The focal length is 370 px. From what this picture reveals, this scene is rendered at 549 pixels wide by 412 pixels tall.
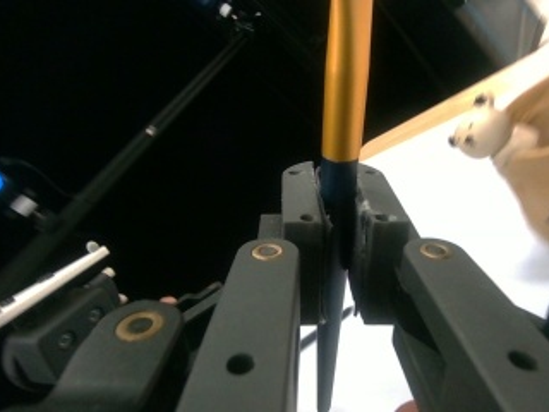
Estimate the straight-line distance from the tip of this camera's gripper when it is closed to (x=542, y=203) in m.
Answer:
0.138

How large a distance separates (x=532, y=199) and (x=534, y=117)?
0.175 feet

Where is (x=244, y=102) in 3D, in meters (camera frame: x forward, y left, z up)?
(1.390, 0.108, 0.383)

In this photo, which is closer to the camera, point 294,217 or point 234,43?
point 294,217

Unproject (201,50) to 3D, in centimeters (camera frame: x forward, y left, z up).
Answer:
(131.9, 25.1, 54.1)

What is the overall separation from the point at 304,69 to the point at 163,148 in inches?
24.52

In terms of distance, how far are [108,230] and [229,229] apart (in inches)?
14.48

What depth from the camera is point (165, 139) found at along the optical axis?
1.248 metres

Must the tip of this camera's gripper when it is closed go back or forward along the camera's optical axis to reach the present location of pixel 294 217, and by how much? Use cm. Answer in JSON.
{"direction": "back", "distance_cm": 2.6}

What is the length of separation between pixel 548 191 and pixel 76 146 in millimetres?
1234

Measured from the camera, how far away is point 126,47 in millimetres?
1234

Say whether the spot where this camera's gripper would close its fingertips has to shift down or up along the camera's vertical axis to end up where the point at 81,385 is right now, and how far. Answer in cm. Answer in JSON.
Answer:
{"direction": "down", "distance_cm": 1.6}

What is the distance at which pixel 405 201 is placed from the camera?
386 mm

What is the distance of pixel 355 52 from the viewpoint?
0.266 ft

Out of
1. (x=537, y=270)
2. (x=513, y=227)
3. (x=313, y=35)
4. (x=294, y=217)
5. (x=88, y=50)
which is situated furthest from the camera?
(x=313, y=35)

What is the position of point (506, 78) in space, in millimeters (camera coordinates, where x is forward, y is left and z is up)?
(421, -277, 152)

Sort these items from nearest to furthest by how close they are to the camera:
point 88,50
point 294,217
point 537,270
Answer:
1. point 294,217
2. point 537,270
3. point 88,50

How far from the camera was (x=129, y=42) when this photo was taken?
1239 millimetres

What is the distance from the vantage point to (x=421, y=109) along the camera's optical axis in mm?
1386

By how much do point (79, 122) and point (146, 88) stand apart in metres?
0.229

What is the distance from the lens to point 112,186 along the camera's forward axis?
1165mm

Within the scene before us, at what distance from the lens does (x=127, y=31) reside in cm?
123.8

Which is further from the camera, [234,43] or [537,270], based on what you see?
[234,43]

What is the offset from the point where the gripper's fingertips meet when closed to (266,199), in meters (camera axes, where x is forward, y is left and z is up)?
(1.237, 0.042, 0.028)

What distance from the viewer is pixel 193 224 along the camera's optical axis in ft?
4.114

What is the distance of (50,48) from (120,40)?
199 mm

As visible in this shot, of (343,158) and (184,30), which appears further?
(184,30)
